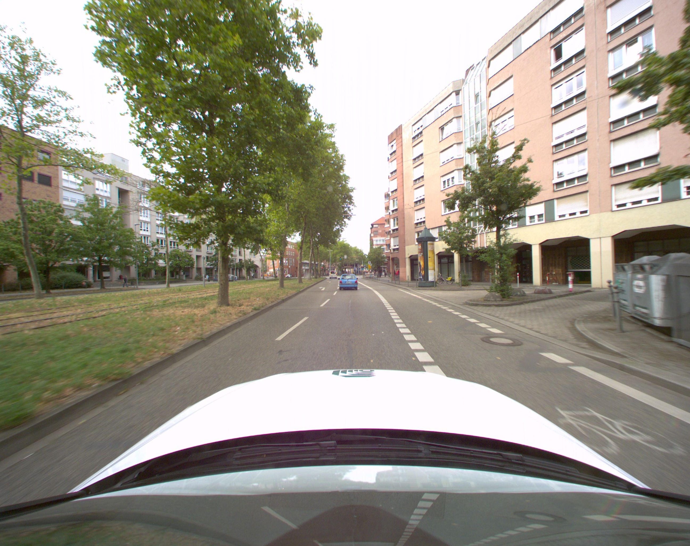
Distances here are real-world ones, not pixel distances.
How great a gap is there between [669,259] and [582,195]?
16087mm

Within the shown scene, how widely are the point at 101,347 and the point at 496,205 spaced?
13570 mm

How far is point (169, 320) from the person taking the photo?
730 centimetres

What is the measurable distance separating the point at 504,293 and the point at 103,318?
49.7ft

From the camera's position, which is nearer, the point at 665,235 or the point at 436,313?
the point at 436,313

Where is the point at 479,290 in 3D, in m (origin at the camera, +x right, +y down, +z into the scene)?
(8.95, 1.30, 17.81)

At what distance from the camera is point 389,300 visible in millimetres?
13785

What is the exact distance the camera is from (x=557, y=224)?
1838 centimetres

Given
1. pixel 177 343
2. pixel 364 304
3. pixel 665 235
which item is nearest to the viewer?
pixel 177 343

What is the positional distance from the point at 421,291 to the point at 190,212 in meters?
15.6

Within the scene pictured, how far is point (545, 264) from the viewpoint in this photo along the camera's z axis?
842 inches

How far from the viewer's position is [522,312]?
29.4 feet

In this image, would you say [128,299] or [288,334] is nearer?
[288,334]

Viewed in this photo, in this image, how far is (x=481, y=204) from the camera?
12.3 m

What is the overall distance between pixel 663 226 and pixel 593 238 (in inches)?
115

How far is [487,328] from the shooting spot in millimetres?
6808

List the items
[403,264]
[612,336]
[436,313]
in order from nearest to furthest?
[612,336], [436,313], [403,264]

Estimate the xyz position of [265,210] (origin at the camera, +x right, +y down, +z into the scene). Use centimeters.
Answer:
(-309, -220, 942)

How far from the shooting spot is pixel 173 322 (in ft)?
22.6

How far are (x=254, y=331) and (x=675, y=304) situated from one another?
28.1ft

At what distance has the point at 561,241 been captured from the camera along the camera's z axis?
2002 centimetres

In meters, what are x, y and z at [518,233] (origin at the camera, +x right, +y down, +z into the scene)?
(13.68, -3.00, 20.87)
